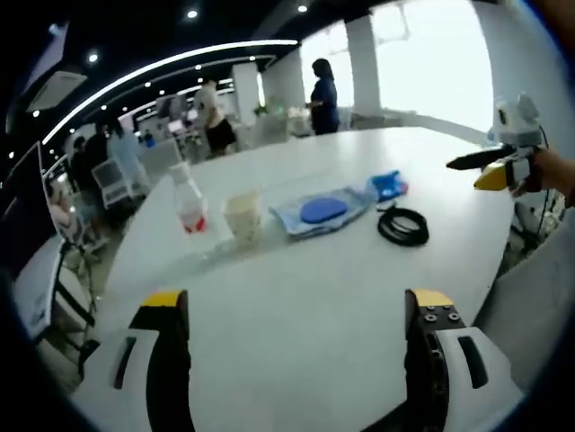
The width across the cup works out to 5.9 cm.
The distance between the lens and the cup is 33.7 cm.
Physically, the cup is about 9.8 cm in length.
